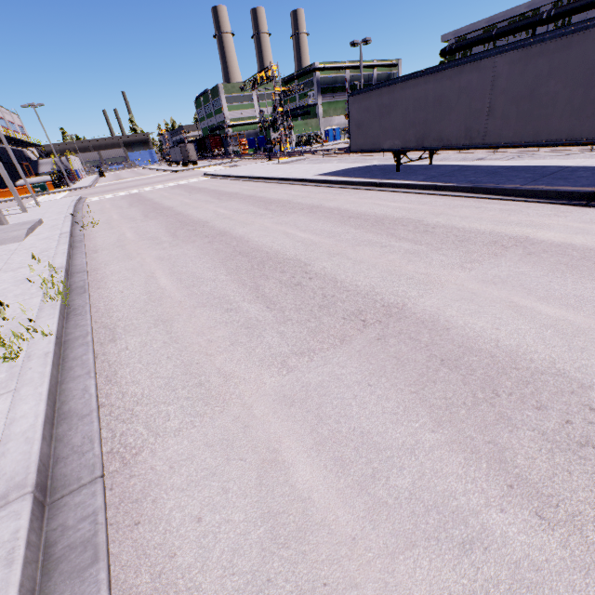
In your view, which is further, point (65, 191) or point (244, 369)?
point (65, 191)

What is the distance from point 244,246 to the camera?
8.00 meters

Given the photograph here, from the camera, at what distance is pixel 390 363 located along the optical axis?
3.42m

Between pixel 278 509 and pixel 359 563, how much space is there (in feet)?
2.11

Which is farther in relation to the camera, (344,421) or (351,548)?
(344,421)

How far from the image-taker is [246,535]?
210 centimetres

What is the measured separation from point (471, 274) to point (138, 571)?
547cm

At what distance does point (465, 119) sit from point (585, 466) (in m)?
12.0

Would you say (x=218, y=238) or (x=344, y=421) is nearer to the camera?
(x=344, y=421)

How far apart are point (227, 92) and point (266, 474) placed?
85103mm

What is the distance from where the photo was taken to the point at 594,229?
598 centimetres

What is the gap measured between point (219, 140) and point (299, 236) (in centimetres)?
7645

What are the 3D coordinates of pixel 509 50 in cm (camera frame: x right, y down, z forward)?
(634, -740, 892)

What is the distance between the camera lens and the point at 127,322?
5125 millimetres

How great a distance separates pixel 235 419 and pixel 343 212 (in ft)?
27.1

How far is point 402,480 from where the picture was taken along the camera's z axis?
229 cm

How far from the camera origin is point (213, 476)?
252cm

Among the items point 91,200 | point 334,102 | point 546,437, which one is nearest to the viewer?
point 546,437

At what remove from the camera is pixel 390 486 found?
89.0 inches

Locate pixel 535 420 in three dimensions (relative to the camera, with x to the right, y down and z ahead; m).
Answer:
(2.06, 1.07, 2.57)

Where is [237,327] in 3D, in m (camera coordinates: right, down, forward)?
(-0.91, 0.46, 4.51)

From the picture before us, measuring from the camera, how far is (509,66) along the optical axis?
9.06m

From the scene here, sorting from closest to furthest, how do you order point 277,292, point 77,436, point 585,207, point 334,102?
point 77,436 → point 277,292 → point 585,207 → point 334,102
